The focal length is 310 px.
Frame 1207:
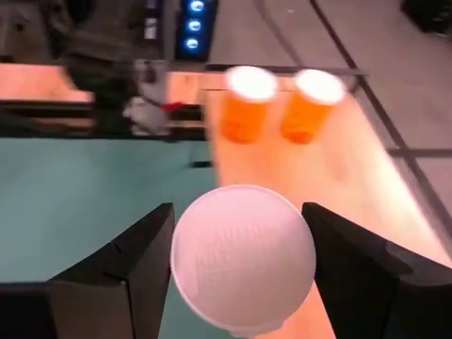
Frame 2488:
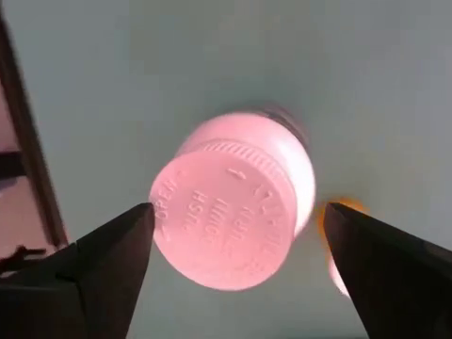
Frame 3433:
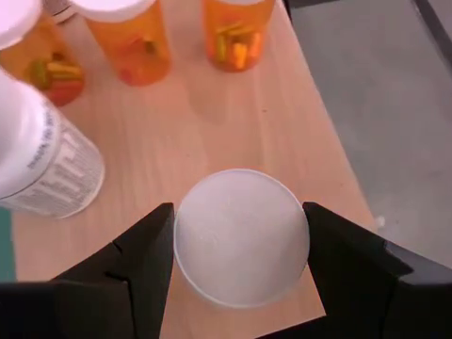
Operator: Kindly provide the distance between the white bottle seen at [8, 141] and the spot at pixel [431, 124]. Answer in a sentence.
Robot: That's roughly 1532 mm.
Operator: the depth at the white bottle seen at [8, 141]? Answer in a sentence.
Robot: The depth is 100 mm.
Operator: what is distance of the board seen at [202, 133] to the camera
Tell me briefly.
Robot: Looks like 188 mm.
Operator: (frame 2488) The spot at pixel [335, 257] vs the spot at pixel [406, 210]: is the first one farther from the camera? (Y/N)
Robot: N
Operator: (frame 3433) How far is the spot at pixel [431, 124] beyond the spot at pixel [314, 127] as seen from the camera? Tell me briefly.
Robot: Estimated 1111 mm.
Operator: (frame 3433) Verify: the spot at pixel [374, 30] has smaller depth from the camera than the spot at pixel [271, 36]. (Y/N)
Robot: N
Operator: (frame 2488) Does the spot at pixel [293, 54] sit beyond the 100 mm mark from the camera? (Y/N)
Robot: Y
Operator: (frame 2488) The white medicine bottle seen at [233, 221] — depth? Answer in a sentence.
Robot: It's 98 mm away.
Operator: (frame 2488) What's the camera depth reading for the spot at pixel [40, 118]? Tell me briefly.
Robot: 228 mm from the camera.
